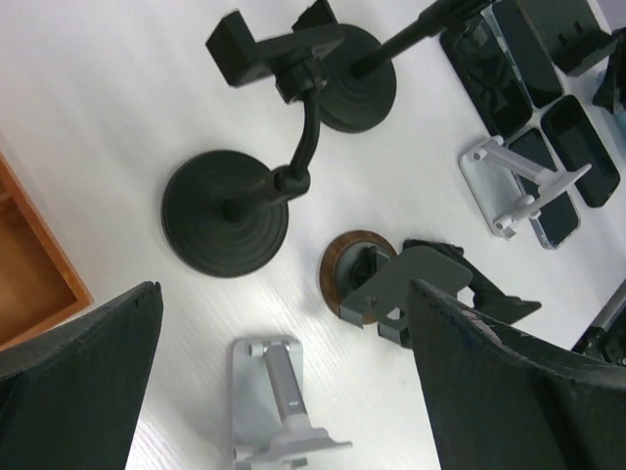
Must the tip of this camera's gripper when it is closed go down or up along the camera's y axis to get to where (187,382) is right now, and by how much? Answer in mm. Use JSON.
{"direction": "down", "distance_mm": 103}

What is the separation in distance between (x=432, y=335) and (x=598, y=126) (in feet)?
2.133

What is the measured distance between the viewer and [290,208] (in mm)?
400

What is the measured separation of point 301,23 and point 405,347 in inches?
12.39

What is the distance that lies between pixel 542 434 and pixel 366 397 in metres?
0.370

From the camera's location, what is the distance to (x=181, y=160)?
1.174 ft

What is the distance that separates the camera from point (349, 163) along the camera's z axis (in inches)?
17.09

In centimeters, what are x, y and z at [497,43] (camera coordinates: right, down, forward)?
(22.5, -23.5, 53.0)

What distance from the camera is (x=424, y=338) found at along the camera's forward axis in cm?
13.0

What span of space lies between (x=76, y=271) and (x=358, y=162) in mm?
280

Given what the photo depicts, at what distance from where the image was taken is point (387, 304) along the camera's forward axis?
36.5cm

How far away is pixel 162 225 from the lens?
346mm

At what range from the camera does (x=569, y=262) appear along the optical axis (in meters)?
0.571

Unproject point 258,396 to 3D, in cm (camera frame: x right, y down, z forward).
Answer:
(-4.7, 13.9, 36.2)

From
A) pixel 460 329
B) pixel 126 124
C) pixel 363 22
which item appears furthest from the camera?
pixel 363 22

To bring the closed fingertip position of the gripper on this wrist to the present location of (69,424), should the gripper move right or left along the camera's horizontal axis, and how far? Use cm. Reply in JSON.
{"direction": "left", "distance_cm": 3.9}

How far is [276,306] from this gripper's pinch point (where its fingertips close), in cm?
24.2

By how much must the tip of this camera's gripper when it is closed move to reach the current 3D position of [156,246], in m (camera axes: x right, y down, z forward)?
(-0.118, -0.010, 0.194)

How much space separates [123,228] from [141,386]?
0.774 ft

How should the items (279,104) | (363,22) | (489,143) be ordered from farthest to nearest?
(489,143) → (363,22) → (279,104)

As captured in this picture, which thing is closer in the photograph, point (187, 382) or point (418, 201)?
point (187, 382)

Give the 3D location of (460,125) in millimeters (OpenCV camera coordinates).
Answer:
(172, -128, 507)

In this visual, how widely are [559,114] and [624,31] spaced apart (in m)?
0.106

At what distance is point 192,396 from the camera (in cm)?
34.4

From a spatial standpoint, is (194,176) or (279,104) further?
(279,104)

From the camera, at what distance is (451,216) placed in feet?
1.599

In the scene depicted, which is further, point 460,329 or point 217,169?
point 217,169
